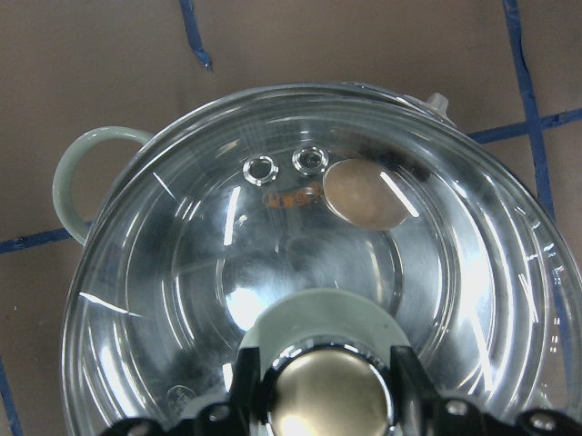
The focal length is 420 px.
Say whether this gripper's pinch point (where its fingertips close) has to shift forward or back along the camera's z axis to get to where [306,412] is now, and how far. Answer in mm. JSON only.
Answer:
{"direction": "back", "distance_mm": 21}

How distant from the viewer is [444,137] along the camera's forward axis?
0.207m

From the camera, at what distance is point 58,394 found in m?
0.365

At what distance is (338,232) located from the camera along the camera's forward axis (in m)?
0.292

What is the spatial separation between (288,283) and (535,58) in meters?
0.251

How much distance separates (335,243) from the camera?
296 mm

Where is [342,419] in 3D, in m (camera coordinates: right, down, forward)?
(0.015, 0.067, 0.138)

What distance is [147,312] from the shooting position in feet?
0.823

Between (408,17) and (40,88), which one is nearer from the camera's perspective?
(408,17)

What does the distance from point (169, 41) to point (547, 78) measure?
11.56 inches

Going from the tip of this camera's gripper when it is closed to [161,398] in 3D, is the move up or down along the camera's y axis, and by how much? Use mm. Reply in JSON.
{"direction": "down", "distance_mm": 44}

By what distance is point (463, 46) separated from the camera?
1.047 feet

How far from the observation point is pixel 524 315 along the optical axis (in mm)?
216

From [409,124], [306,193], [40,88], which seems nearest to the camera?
[409,124]

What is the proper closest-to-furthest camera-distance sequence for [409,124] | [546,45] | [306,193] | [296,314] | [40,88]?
[296,314] → [409,124] → [306,193] → [546,45] → [40,88]

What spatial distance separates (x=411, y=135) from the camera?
213mm

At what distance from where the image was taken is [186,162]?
22.2cm

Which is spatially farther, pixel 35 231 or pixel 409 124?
pixel 35 231

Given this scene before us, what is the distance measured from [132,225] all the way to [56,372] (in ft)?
0.744

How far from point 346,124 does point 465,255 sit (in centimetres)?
10.5

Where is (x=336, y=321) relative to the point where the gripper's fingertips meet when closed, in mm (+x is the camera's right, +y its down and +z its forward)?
(5, -19, 3)

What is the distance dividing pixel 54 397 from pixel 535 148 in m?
0.451

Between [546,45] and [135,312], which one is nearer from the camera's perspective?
[135,312]

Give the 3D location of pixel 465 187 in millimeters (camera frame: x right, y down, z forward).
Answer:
(88, -14, 219)

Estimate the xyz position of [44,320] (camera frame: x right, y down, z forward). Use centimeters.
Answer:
(-21.7, 9.0, 36.0)

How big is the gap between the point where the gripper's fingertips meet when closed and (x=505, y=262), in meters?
0.121

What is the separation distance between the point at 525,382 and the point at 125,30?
36.4 cm
